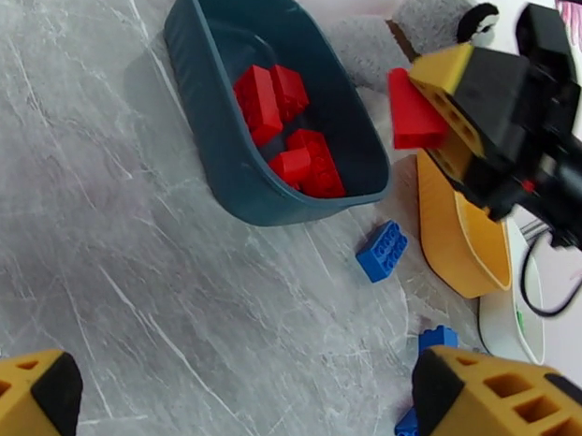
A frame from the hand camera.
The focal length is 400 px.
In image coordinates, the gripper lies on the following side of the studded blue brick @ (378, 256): left.
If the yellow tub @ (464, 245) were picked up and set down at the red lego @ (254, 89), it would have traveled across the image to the left.
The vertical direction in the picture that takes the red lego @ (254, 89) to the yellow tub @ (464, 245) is down.
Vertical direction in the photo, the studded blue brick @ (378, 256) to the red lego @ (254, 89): up.
